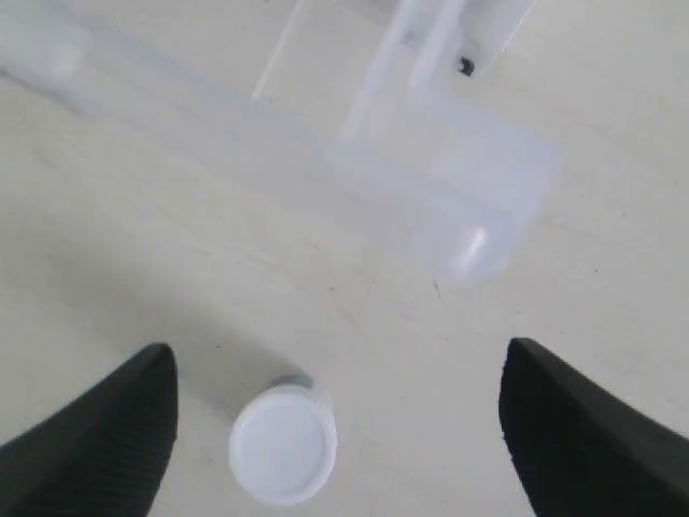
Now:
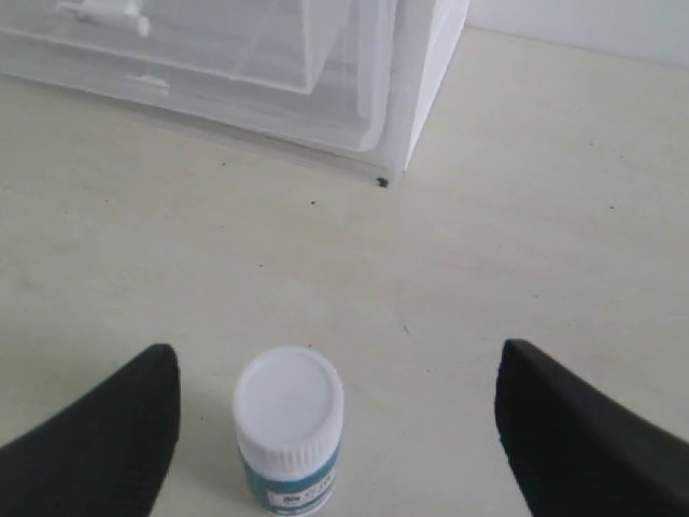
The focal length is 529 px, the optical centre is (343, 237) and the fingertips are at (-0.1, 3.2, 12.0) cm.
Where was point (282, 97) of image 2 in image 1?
out of view
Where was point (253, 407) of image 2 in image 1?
[245, 456]
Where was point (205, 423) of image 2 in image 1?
[221, 351]
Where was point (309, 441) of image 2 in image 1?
[300, 495]
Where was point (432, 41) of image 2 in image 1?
out of view
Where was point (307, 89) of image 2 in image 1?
out of view
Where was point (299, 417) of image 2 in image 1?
[291, 473]
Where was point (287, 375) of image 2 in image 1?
[283, 427]
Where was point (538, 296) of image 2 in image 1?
[595, 272]
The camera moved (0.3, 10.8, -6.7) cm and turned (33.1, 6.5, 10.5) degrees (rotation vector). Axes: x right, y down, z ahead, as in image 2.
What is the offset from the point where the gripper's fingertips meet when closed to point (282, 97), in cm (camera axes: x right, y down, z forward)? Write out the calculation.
Match in image 1: out of view, so can't triangulate
Depth by eye ~ 35.0 cm
Right of the camera = (x - centre x) * depth / focal length = (282 - 343) * 35.0 / 529 = -4.0 cm
Down from the camera = (y - centre y) * depth / focal length = (97 - 237) * 35.0 / 529 = -9.3 cm
From the fingertips = (right, down, depth) - fingertips = (-4.0, -9.3, 35.0) - (-0.1, 3.2, 12.0) = (-3.9, -12.5, 23.0) cm
Between the fingers? no
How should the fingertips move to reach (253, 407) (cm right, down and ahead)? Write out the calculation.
Match in image 1: (245, 456)
Lens distortion: small
Corrected for the turn = (245, 456) rotated by (-33.1, -6.5, -10.5) degrees = (205, 1070)
Disparity in y = 1070 - 407 = 663 px
Pixels from centre = 1070 - 237 = 833 px
Depth = (focal length * move down - pixels from centre * move ahead) / disparity = (529 * 10.8 - 833 * (-6.7)) / 663 = (5713.2 - (-5581.1)) / 663 = 11294.3 / 663 = 17.0 cm
Right of the camera = (x - centre x) * depth / focal length = (253 - 343) * 17.0 / 529 = -2.9 cm
Down from the camera = (y - centre y) * depth / focal length = (407 - 237) * 17.0 / 529 = 5.5 cm
From the fingertips = (right, down, depth) - fingertips = (-2.9, 5.5, 17.0) - (-0.1, 3.2, 12.0) = (-2.8, 2.3, 5.0) cm
Between the fingers? no
